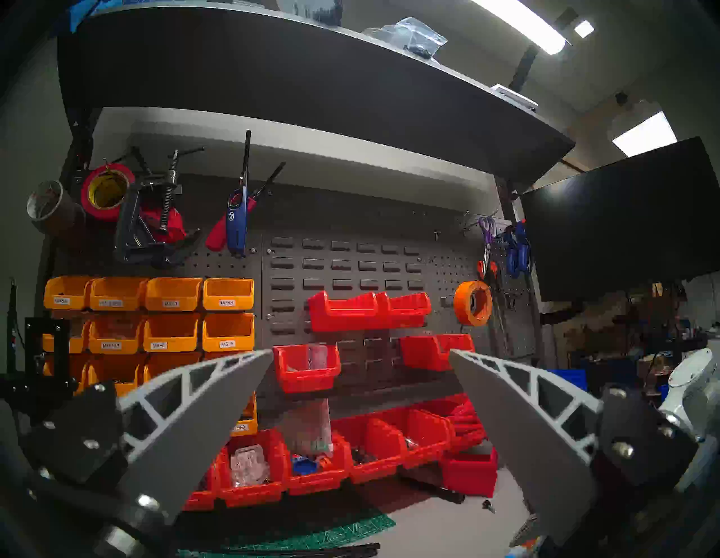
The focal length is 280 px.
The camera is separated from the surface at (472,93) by 0.622 meters.
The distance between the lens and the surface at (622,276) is 0.631 meters.
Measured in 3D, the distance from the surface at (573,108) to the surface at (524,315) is 1.609 meters.
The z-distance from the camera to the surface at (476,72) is 1.149 meters.
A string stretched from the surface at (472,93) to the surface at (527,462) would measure 0.795 meters.
